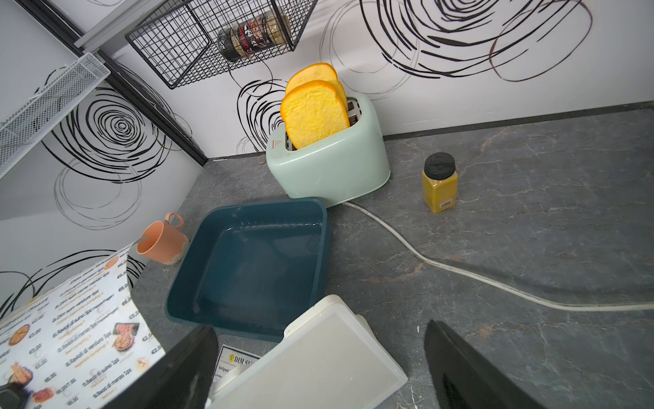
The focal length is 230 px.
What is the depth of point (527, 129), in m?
0.435
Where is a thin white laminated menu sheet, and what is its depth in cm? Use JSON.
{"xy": [78, 343], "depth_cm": 18.3}
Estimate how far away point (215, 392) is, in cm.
20.6
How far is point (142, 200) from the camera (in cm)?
74.8
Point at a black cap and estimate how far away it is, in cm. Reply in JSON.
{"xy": [439, 164], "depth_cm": 35.2}
